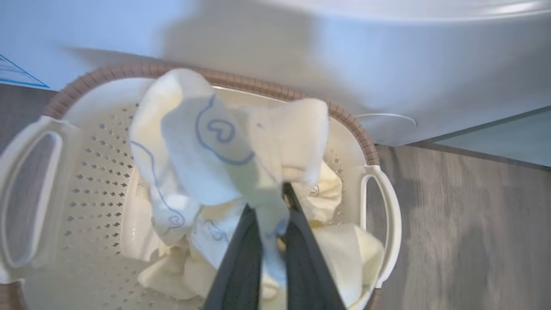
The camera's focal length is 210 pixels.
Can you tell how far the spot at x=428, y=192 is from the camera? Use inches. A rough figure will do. 18 inches
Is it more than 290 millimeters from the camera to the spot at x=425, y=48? no
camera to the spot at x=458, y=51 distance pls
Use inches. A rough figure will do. 6 inches
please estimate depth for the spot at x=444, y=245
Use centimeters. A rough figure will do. 44 centimeters
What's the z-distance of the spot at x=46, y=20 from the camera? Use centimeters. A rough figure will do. 16 centimeters
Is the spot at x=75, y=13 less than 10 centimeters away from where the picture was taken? no
